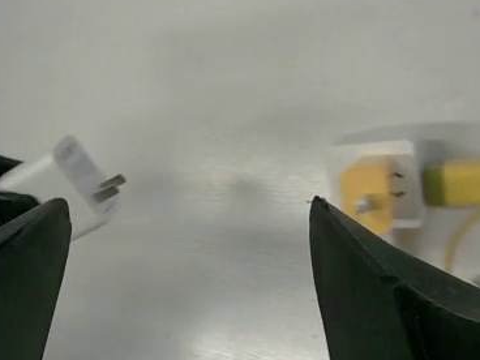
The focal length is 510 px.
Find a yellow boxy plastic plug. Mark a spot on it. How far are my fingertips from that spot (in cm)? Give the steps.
Where the fingertips would meet: at (186, 212), depth: about 14.9 cm
Yellow boxy plastic plug: at (364, 183), depth: about 30.1 cm
Forward = object depth - fingertip depth = 30.1 - 14.9 = 15.2 cm
Right of the fingertips: about 9.9 cm
Down from the fingertips: about 0.2 cm
Straight-line distance = sqrt(forward^2 + right^2 + down^2) = sqrt(15.2^2 + 9.9^2 + 0.2^2) = 18.1 cm
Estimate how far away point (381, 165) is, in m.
0.324
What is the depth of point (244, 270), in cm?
45.7
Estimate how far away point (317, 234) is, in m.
0.139
